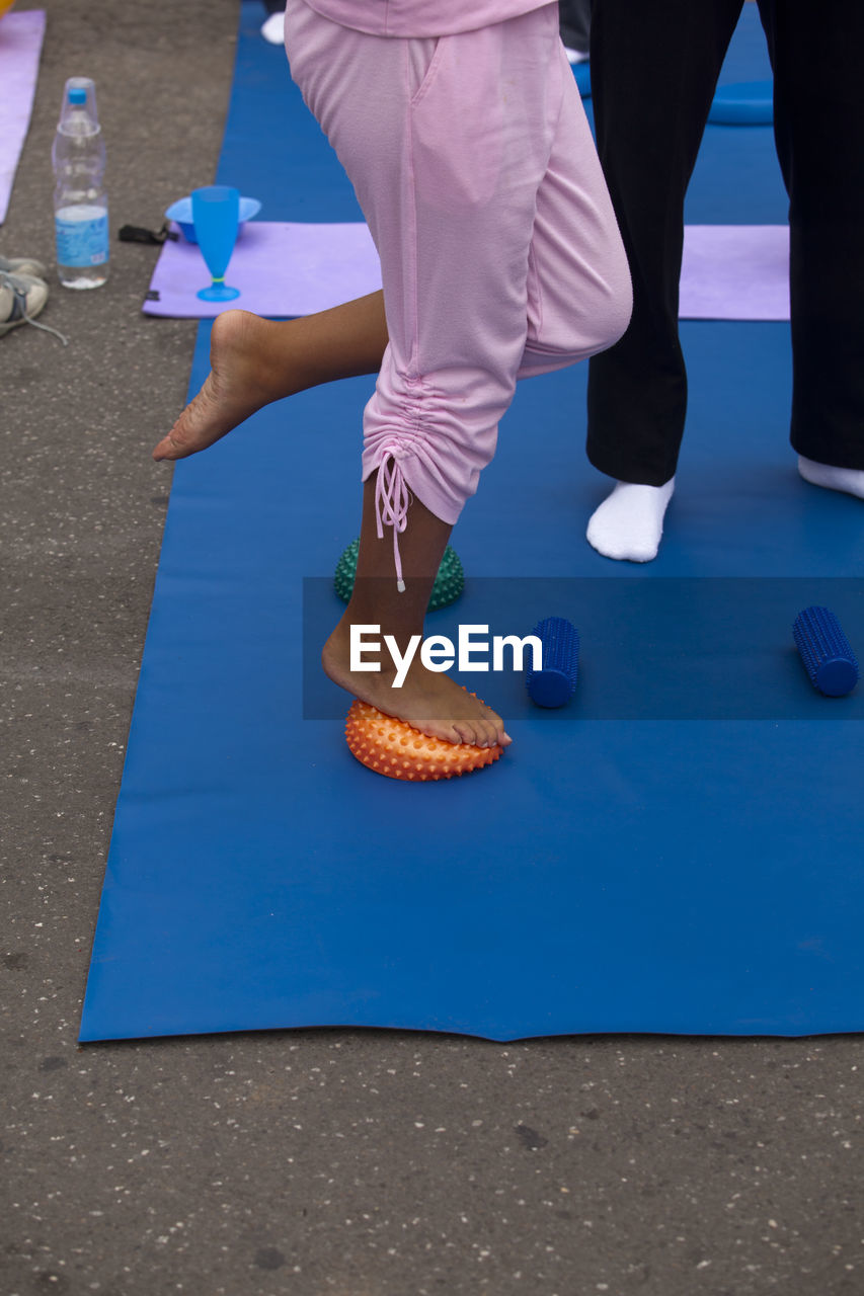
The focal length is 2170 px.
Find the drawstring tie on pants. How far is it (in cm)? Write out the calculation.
Pixel: (392, 507)
Endpoints: (387, 449), (400, 592)
Size in pixels = sqrt((400 - 387)^2 + (592 - 449)^2) = 144 px
True size ≈ 15.0 cm
Depth = focal length * true size / size in pixels = 2170 * 15.0 / 144 = 226.0 cm
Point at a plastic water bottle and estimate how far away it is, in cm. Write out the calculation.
Pixel: (79, 188)
Endpoints: (77, 77), (82, 287)
Size in pixels = sqrt((82 - 77)^2 + (287 - 77)^2) = 210 px
True size ≈ 35.6 cm
Depth = focal length * true size / size in pixels = 2170 * 35.6 / 210 = 367.9 cm
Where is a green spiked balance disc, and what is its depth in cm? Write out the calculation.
Pixel: (439, 590)
Endpoints: (336, 572), (463, 582)
Size in pixels = sqrt((463 - 336)^2 + (582 - 572)^2) = 127 px
True size ≈ 15.5 cm
Depth = focal length * true size / size in pixels = 2170 * 15.5 / 127 = 264.8 cm
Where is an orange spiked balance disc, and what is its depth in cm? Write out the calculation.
Pixel: (409, 748)
Endpoints: (345, 731), (490, 763)
Size in pixels = sqrt((490 - 345)^2 + (763 - 731)^2) = 148 px
True size ≈ 16.3 cm
Depth = focal length * true size / size in pixels = 2170 * 16.3 / 148 = 239.0 cm
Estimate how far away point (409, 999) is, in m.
2.101
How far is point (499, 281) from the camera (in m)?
2.146
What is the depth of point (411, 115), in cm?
206.2
